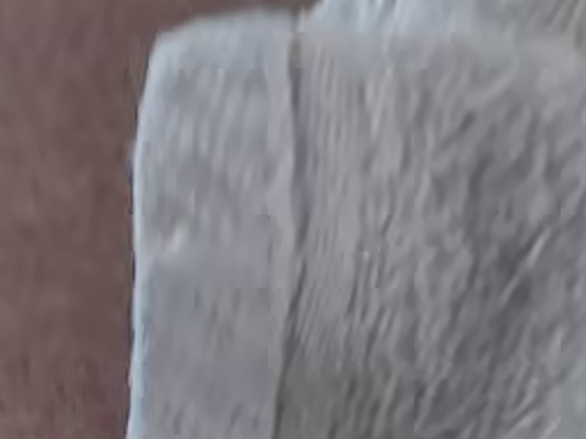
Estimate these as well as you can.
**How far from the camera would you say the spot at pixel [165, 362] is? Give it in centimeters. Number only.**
16.2

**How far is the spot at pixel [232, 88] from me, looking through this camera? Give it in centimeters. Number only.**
15.9

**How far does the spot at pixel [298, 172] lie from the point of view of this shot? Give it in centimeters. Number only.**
15.8

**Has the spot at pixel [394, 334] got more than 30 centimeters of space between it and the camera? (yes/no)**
no

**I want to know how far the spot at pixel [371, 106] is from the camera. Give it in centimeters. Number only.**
15.8

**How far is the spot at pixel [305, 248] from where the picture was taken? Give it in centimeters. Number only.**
15.9

